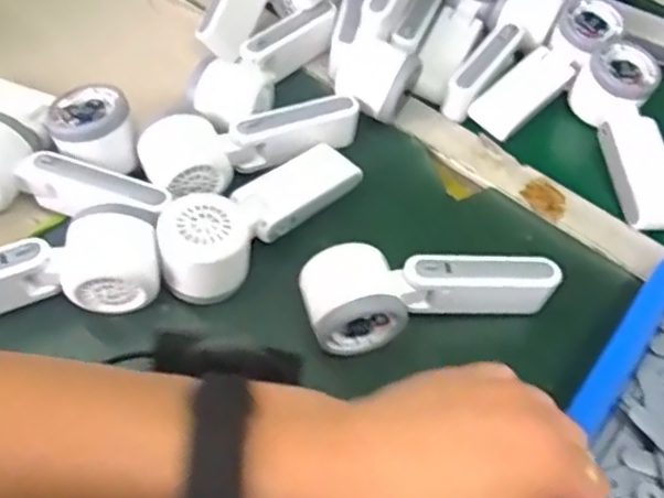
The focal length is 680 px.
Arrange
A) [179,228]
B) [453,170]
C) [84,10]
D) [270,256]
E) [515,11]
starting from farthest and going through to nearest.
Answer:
[84,10] → [515,11] → [453,170] → [270,256] → [179,228]

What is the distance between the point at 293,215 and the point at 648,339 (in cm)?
25.5

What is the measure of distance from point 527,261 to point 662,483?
0.503 ft

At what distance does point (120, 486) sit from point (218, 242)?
206mm

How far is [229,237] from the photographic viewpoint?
1.445 feet

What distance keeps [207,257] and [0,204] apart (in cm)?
18.5

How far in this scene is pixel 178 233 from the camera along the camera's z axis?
0.440 m

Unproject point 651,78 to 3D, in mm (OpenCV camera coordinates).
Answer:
(269, -144, 573)

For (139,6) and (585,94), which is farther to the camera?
(139,6)

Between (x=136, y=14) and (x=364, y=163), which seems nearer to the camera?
(x=364, y=163)

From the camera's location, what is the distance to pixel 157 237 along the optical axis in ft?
1.455

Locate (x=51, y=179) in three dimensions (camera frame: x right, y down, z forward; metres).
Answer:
(-0.200, -0.050, 0.485)

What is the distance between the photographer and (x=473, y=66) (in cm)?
57.9

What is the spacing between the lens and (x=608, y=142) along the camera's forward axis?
0.567 meters

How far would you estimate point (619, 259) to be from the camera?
51.5cm

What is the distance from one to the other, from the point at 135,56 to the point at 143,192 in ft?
0.758

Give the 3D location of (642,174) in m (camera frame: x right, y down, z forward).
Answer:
(0.249, -0.060, 0.544)

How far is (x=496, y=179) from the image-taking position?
557 mm

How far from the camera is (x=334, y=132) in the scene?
54.2cm

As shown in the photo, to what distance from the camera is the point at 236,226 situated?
0.452m

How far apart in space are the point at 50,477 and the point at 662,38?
0.673 metres

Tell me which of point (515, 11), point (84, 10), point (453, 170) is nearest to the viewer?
point (453, 170)
